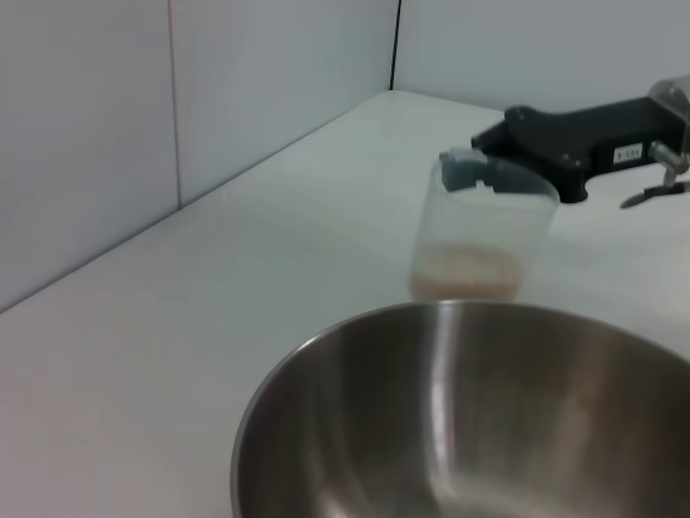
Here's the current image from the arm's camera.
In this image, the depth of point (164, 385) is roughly 44.5 cm.
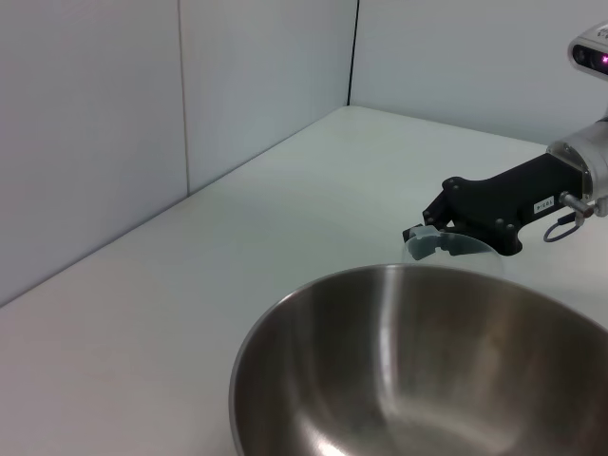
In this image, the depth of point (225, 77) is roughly 62.4 cm.
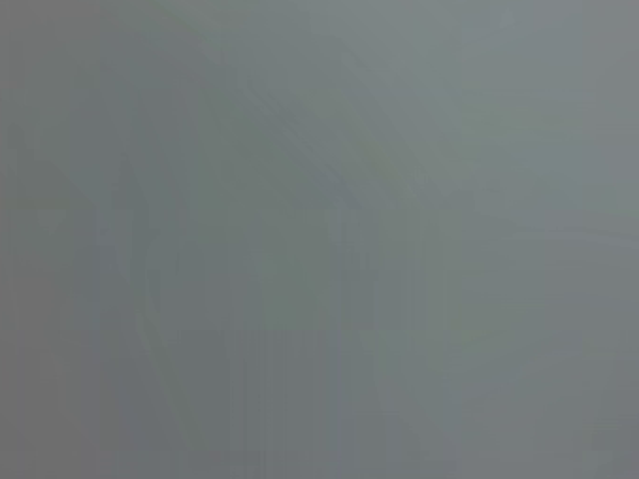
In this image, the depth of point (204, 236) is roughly 36.8 cm.
